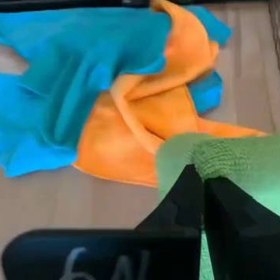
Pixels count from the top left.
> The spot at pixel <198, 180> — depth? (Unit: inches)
~3.5 inches.
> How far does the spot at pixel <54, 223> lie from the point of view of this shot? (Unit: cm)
~32.6 centimeters.
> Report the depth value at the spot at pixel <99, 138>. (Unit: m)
~0.339 meters.
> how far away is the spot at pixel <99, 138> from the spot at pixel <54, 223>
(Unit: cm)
~11.8 centimeters.
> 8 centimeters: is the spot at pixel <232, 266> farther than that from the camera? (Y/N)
N.
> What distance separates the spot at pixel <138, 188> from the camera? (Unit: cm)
~32.4 centimeters.
